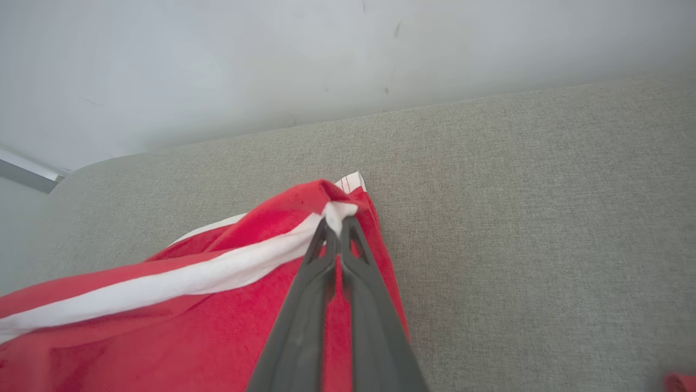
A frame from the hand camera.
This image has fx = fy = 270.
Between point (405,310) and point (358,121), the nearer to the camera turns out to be point (405,310).
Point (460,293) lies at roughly 6.6 inches from the camera.
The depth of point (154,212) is 11.6 inches.
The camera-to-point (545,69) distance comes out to 12.8 inches.
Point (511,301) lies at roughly 6.3 inches from the camera.
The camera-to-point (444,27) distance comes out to 11.7 inches.
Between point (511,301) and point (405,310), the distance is 2.5 inches.
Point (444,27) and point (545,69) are 5.7 inches apart.
